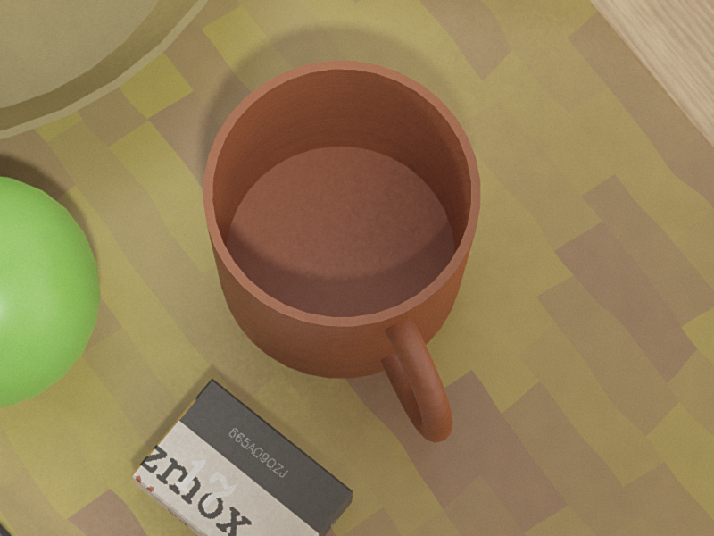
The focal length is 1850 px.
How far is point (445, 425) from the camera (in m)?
0.596
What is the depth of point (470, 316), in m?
0.664
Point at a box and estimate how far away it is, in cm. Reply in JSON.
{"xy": [238, 474], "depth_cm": 61.9}
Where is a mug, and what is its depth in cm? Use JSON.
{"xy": [345, 225], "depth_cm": 66.8}
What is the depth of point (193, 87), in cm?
68.5
